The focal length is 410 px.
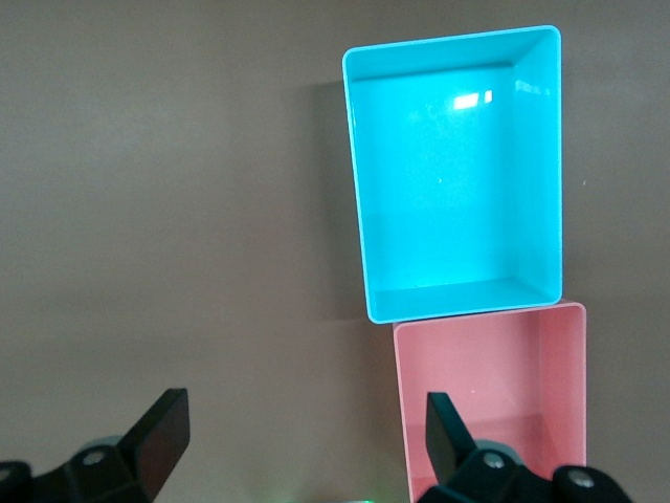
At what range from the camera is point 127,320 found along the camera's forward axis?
0.60 metres

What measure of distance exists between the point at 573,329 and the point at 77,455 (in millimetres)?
561

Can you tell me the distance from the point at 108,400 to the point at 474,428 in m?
0.58

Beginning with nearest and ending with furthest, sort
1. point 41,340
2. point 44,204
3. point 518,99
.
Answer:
1. point 518,99
2. point 44,204
3. point 41,340

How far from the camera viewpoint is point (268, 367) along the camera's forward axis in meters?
0.62

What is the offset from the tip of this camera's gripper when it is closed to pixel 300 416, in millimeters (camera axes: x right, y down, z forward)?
(-47, 197, 472)

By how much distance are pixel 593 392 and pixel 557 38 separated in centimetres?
51.6

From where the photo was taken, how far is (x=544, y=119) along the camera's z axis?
481 mm

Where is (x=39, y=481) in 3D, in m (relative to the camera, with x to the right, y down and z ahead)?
(-0.077, 0.059, 0.104)

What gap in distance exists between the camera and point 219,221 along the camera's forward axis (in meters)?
0.58

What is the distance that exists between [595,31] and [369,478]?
732 mm

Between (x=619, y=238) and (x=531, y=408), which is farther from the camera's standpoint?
(x=531, y=408)

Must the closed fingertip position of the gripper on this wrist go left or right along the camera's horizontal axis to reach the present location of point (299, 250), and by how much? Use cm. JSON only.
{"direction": "left", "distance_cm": 4.3}

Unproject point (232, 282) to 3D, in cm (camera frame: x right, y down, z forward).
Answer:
(-15.3, 4.3, 59.4)

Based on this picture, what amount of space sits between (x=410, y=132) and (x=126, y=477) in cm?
52.8

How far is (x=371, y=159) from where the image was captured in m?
0.56

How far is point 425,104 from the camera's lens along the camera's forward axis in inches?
21.59

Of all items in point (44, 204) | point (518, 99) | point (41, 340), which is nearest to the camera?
point (518, 99)

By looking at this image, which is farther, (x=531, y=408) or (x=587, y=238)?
(x=531, y=408)

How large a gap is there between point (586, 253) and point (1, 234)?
848 millimetres

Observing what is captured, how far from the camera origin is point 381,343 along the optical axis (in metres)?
0.61

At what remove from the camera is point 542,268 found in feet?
1.71

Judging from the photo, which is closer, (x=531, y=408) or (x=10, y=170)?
(x=10, y=170)

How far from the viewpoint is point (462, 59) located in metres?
0.51

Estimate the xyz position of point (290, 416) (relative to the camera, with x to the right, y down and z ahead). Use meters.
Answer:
(-0.074, 0.257, 0.635)

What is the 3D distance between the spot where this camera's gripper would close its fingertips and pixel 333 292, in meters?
0.43

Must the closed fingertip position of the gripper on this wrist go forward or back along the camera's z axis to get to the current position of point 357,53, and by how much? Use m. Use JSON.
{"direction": "forward", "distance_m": 0.288}
